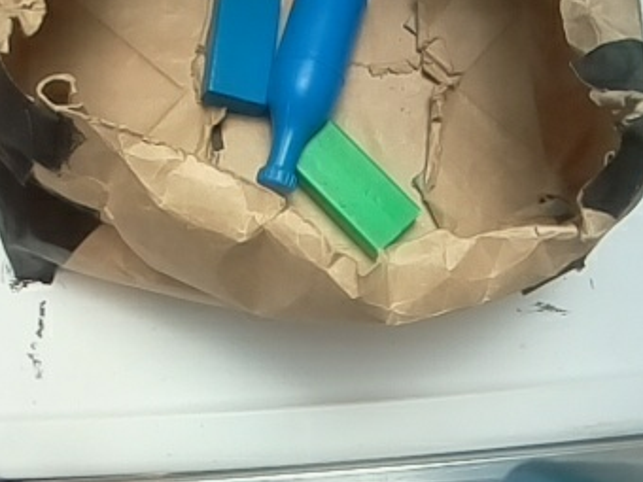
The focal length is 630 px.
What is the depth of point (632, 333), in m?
0.299
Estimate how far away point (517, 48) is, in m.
0.296
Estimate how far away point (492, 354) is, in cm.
29.8
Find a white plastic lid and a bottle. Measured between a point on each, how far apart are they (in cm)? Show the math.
White plastic lid: at (284, 375), depth ≈ 29.8 cm
Bottle: at (312, 55), depth ≈ 27.9 cm
Offset in the image plane ≈ 14.6 cm
Depth offset = 29.8 − 27.9 = 1.9 cm
Straight-line distance = √(offset in the image plane² + depth offset²) = √(14.6² + 1.9²) = 14.7 cm
